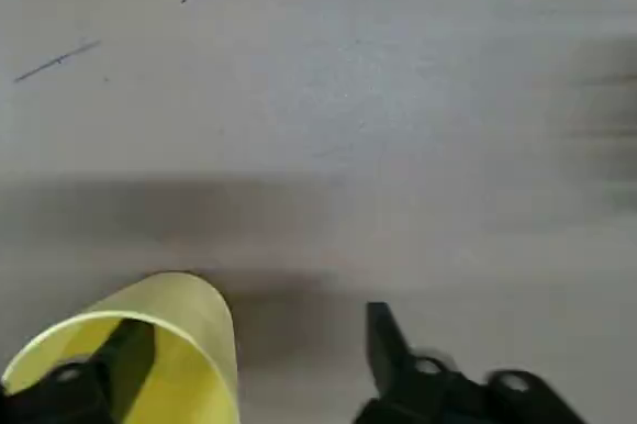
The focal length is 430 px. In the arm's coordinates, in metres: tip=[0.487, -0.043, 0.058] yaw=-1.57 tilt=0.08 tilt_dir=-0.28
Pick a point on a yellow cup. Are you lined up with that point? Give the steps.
Yellow cup: at (189, 388)
Where the gripper would land: (267, 268)
Offset right in the image ≈ -0.033 m
Offset up in the image ≈ -0.042 m
Image right, in the arm's axes = (cos(yaw), sin(yaw)) = (cos(-1.57), sin(-1.57)) = (0.001, -1.000)
Image up, in the arm's axes = (-sin(yaw), cos(yaw)) = (1.000, 0.001)
Move = offset right × image right + offset up × image up = -0.033 × (0.001, -1.000) + (-0.042) × (1.000, 0.001) = (-0.042, 0.033) m
Goal = tip + move = (0.487, -0.043) + (-0.042, 0.033) = (0.445, -0.010) m
Distance to move = √((-0.042)² + 0.033²) = 0.053 m
Lined up (within 0.02 m)? 0.053 ≥ 0.02, so no
